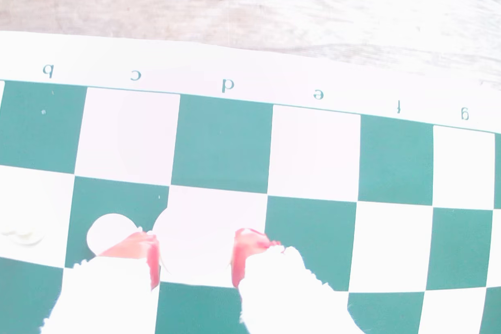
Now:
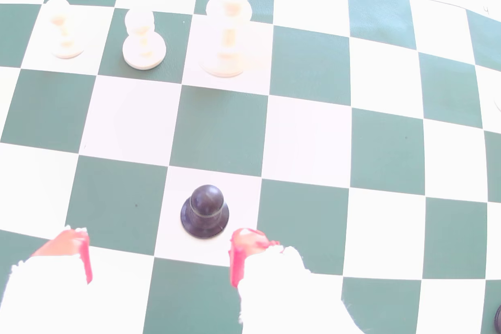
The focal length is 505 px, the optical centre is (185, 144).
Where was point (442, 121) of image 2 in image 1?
[443, 291]
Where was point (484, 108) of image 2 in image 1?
[491, 263]
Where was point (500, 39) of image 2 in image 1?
out of view
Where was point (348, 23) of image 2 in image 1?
[357, 183]
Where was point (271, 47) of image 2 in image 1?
[262, 228]
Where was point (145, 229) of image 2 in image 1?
out of view
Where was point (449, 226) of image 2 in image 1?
out of view
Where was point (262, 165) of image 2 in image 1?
out of view
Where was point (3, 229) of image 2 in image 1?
out of view
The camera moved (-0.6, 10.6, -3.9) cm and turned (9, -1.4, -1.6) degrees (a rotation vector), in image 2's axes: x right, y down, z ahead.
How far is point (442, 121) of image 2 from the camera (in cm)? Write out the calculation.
Match in image 1: (443, 291)
Lens distortion: too large to triangulate
Depth ≈ 20.7 cm
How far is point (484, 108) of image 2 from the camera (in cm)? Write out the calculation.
Match in image 1: (491, 263)
Lens distortion: too large to triangulate
Depth ≈ 21.0 cm
